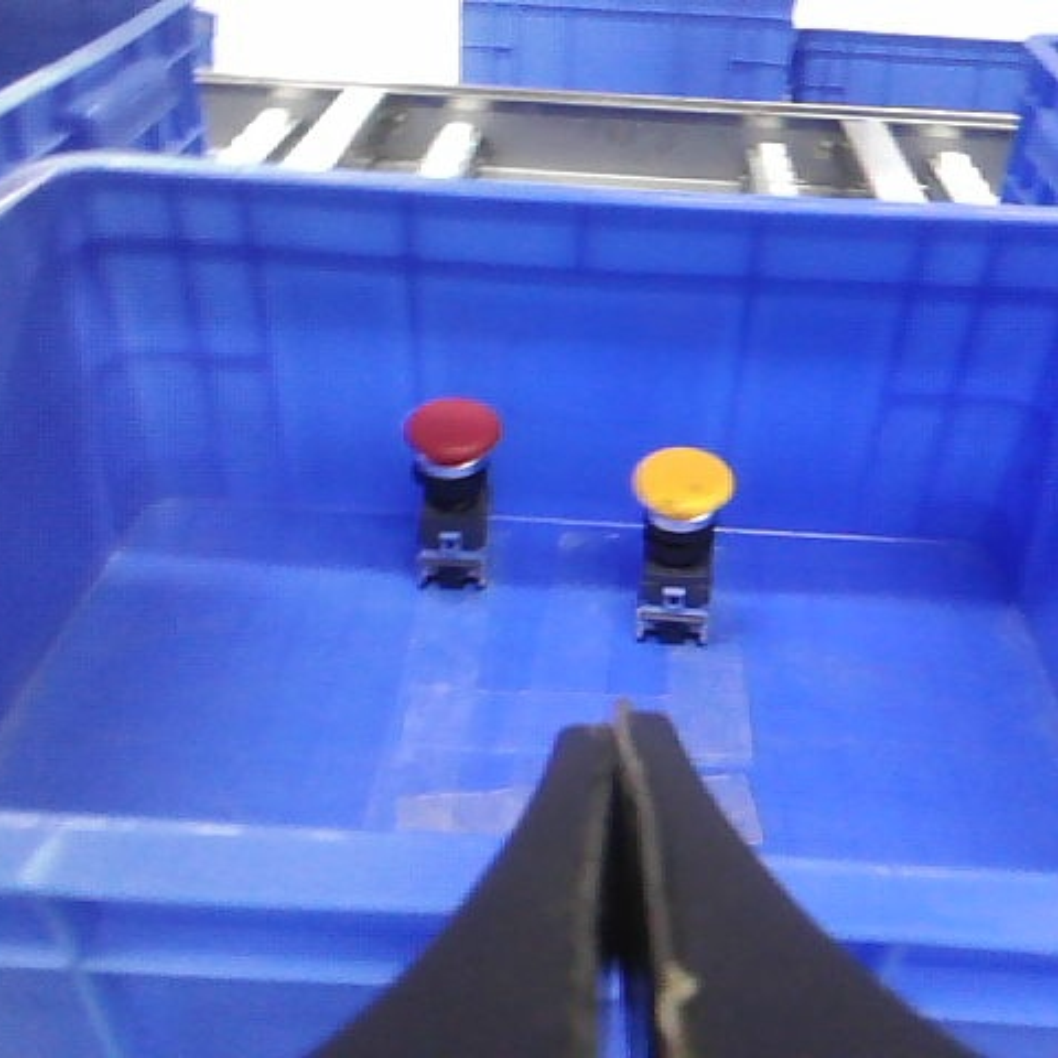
What width must the gripper clear to close on the yellow button near (684, 481) (millimeters)? 37
Would the red button near (450, 430) make it through a 86 millimetres-wide passage? (yes/no) Yes
What's the distance from my viewpoint to the red button near (450, 430) (millimeters)? 409
